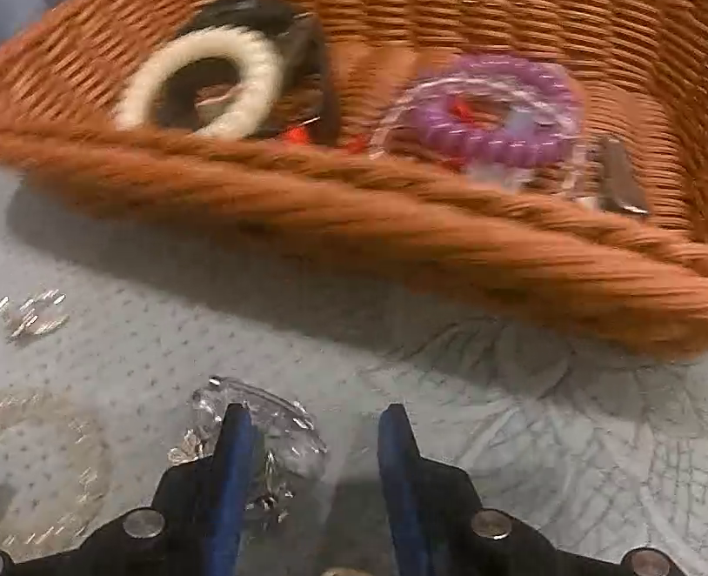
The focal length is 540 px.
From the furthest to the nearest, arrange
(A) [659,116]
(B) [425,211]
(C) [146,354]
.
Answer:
(A) [659,116] → (C) [146,354] → (B) [425,211]

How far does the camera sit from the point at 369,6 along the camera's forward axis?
23.0cm

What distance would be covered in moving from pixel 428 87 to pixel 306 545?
0.132 m

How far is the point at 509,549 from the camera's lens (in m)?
0.075

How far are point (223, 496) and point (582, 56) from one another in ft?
0.734

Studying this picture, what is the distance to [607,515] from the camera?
0.365 ft

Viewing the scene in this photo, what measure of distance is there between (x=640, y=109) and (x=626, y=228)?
14.8 cm

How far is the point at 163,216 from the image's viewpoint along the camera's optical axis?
164 mm

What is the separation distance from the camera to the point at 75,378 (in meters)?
0.143

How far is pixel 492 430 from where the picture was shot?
128 millimetres

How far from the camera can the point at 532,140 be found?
0.140 m

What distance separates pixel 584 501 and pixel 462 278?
6.3 cm

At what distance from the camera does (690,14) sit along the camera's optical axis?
0.177 m

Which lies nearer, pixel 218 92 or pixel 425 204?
pixel 425 204

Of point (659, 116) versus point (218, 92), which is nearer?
point (218, 92)

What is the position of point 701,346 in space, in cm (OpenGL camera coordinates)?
(9.0, -1.5, -11.7)

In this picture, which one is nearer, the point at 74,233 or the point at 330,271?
the point at 330,271

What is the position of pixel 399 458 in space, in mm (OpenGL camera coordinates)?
(9, -33, -102)

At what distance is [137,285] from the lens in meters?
0.164

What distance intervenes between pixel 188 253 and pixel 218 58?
65mm

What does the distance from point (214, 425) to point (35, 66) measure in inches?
6.22

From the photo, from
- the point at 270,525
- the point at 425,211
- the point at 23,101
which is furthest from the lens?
the point at 23,101

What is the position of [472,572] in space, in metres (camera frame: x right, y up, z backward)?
(0.019, -0.044, -0.073)
